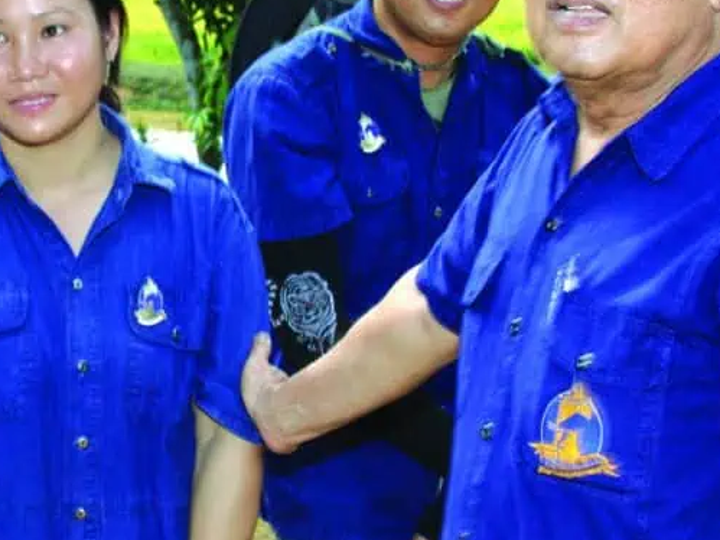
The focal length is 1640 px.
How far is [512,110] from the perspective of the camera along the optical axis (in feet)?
11.4

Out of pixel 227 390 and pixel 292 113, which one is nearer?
pixel 227 390

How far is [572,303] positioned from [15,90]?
3.35ft

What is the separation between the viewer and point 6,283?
8.48ft

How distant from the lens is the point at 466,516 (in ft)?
7.31

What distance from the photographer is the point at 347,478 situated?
3.28 m

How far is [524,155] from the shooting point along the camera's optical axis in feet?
7.96

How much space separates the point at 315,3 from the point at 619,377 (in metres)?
1.80

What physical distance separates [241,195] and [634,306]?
1.41 metres

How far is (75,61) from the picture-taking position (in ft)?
8.65

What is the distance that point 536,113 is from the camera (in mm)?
2479

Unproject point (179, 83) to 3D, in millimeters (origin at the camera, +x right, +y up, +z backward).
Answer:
(-2647, 2746, -24035)

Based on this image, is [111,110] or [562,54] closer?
[562,54]

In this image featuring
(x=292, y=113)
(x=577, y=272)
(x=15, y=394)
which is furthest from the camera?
(x=292, y=113)

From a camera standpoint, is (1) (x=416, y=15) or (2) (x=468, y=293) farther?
(1) (x=416, y=15)

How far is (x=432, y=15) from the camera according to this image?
10.9 feet

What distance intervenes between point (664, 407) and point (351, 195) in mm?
1373

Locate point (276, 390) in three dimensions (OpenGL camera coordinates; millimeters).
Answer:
(-138, -198, -2703)

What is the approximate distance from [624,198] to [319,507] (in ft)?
4.44

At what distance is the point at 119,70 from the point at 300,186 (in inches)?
17.9

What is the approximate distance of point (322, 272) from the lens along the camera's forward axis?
10.5 ft

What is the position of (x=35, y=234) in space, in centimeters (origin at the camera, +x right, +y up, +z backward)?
(-53, 6, -263)

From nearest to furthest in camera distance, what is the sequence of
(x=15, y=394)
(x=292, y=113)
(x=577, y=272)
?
(x=577, y=272) → (x=15, y=394) → (x=292, y=113)
